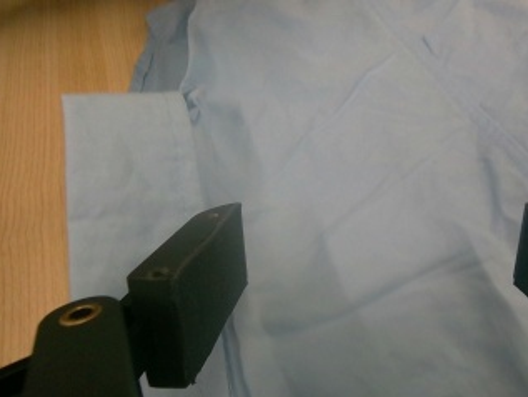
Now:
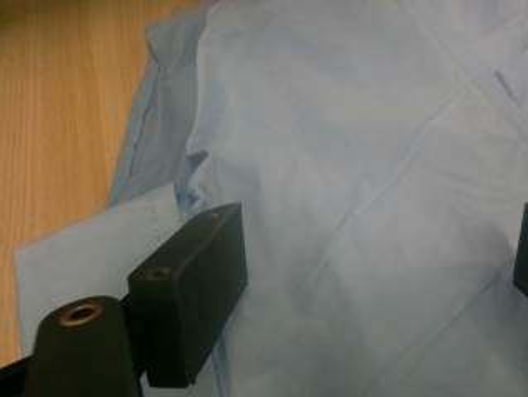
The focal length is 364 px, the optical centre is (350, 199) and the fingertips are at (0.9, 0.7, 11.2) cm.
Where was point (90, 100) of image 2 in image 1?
[98, 69]
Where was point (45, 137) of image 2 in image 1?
[60, 85]
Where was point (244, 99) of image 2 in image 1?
[226, 61]
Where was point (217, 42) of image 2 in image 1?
[204, 16]
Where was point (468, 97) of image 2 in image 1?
[401, 56]
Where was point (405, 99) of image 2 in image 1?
[353, 60]
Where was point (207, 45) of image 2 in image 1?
[196, 20]
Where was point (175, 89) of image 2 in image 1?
[169, 56]
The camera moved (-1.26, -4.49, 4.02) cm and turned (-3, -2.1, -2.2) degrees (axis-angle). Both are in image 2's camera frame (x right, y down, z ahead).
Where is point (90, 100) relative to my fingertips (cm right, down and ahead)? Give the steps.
Match in image 1: (98, 69)
Lens distortion: small
With the camera's turn undone = (98, 69) rotated by (3, 2.1, 2.2) degrees = (118, 41)
Shift in y = 41 - 100 = -59 px
Pixels from centre = 41 - 199 = -158 px
Depth = (focal length × move down - pixels from centre × move ahead) / shift = (364 × (-4.49) - (-158) × 4.02) / (-59) = (-1634.36 - (-635.16)) / (-59) = -999.2 / (-59) = 16.9 cm
Right of the camera = (x - centre x) × depth / focal length = (90 - 350) × 16.9 / 364 = -12.1 cm
Down from the camera = (y - centre y) × depth / focal length = (100 - 199) × 16.9 / 364 = -4.6 cm
Offset = (right, down, depth) - fingertips = (-12.1, -4.6, 16.9) - (0.9, 0.7, 11.2) = (-13.0, -5.3, 5.7) cm
Would closing now pinch that exact spot? no
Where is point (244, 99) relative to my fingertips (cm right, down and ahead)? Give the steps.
Match in image 1: (226, 61)
Lens distortion: small
With the camera's turn undone = (226, 61) rotated by (3, 2.1, 2.2) degrees = (244, 36)
Shift in y = 36 - 99 = -63 px
Pixels from centre = 36 - 199 = -163 px
Depth = (focal length × move down - pixels from centre × move ahead) / shift = (364 × (-4.49) - (-163) × 4.02) / (-63) = (-1634.36 - (-655.26)) / (-63) = -979.1 / (-63) = 15.5 cm
Right of the camera = (x - centre x) × depth / focal length = (244 - 350) × 15.5 / 364 = -4.5 cm
Down from the camera = (y - centre y) × depth / focal length = (99 - 199) × 15.5 / 364 = -4.3 cm
Offset = (right, down, depth) - fingertips = (-4.5, -4.3, 15.5) - (0.9, 0.7, 11.2) = (-5.4, -5.0, 4.3) cm
Would closing now pinch that exact spot? no
